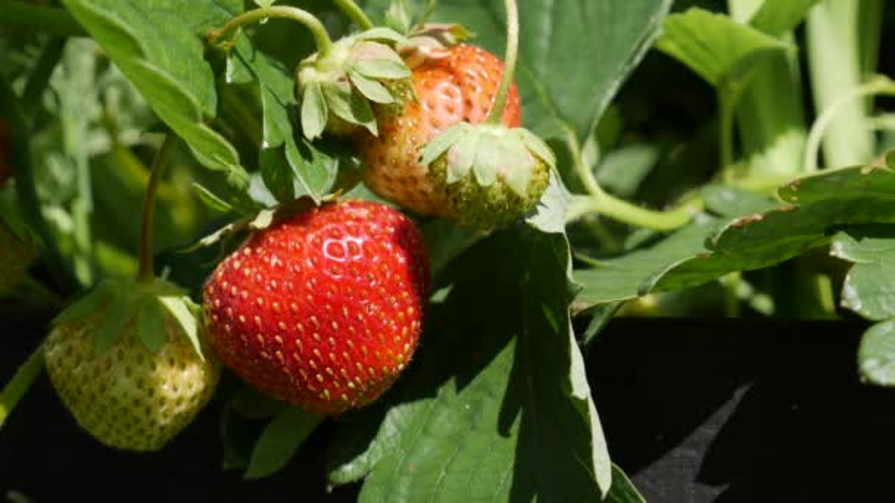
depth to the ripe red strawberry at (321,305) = 26.1 centimeters
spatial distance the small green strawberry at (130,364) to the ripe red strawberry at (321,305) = 3.3 centimeters
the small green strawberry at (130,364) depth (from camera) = 27.4 centimeters
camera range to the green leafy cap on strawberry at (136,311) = 27.5 centimeters
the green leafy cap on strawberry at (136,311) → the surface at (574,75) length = 8.2 centimeters
